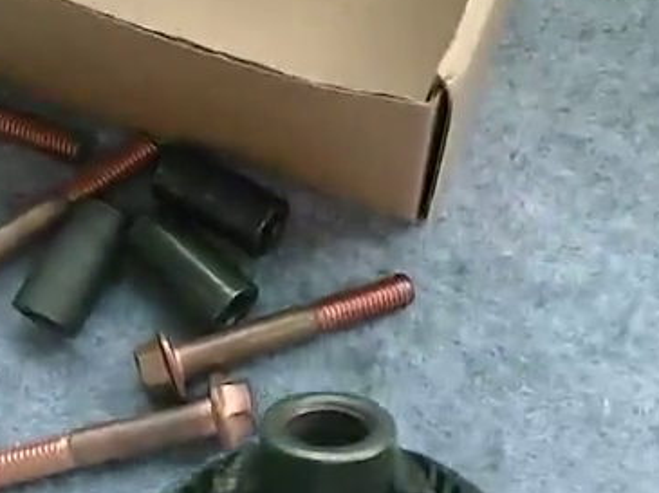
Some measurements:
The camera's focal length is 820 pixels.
**Question:** Let me know the depth of the surface at <287, 331>.
A. 5.4 cm
B. 10.8 cm
C. 21.4 cm
D. 42.7 cm
**Answer:** C

**Question:** What's the depth of the surface at <15, 176> in this frame?
A. 45.6 cm
B. 24.4 cm
C. 85.0 cm
D. 158.5 cm
**Answer:** B

**Question:** From the camera, how far is the surface at <432, 322>?
A. 48.5 cm
B. 22.4 cm
**Answer:** B

**Question:** What's the z-distance of the surface at <67, 94> from the camera?
A. 12.8 cm
B. 23.8 cm
**Answer:** B

**Question:** What distance is the surface at <515, 329> from the camera at?
A. 6.5 cm
B. 3.5 cm
C. 22.3 cm
D. 12.0 cm
**Answer:** C

**Question:** distance from camera to the surface at <156, 208>?
A. 8.9 cm
B. 37.1 cm
C. 14.4 cm
D. 23.1 cm
**Answer:** D

